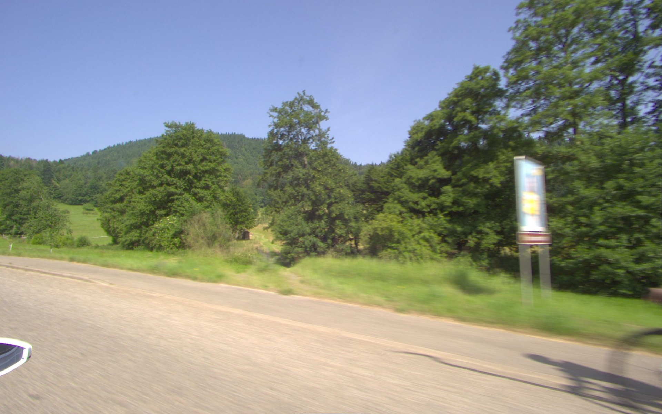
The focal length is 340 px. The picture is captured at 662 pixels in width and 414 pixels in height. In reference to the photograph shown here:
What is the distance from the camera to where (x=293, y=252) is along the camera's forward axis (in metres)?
31.5

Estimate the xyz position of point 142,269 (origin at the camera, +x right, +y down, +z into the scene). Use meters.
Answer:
(-5.23, 1.51, 9.39)

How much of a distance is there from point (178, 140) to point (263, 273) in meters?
48.3

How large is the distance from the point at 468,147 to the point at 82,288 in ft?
102

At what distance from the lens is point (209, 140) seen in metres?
54.6

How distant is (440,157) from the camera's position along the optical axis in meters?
29.7

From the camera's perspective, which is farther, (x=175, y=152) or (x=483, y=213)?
(x=175, y=152)

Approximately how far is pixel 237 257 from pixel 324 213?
33.2 feet

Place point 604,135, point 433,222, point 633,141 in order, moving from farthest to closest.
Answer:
point 433,222 → point 604,135 → point 633,141

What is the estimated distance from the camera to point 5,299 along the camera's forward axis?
609 centimetres

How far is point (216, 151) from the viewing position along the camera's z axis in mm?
52617

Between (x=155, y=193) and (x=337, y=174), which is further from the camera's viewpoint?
(x=155, y=193)

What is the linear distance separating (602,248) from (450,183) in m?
14.1

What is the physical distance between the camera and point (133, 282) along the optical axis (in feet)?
25.1

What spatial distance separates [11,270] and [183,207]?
42159 millimetres

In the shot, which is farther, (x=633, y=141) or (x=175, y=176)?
(x=175, y=176)

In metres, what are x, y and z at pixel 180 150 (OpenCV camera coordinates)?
(-22.33, -8.97, 50.20)

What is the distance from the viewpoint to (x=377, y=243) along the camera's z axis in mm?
26404

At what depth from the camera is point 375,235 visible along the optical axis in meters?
26.3

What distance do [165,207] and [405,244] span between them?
3960 centimetres

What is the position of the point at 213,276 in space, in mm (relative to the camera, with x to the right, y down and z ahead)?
(-2854, 1469, 8209)

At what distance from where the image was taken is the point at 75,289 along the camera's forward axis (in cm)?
685

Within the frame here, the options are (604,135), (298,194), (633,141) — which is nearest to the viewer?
(633,141)
